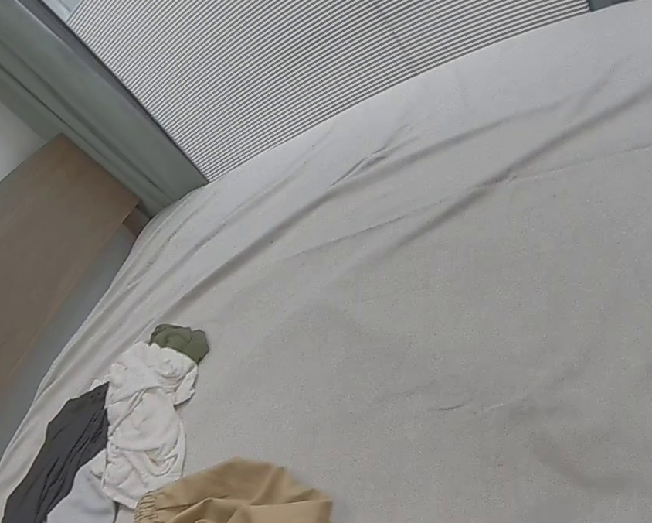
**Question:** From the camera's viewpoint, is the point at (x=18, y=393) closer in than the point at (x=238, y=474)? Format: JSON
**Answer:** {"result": false}

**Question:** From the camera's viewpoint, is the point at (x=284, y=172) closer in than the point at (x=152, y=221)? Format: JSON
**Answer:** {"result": true}

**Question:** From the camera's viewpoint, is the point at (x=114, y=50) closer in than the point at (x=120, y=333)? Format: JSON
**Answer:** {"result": false}

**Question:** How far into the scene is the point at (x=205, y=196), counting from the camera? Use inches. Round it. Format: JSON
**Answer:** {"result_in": 49}

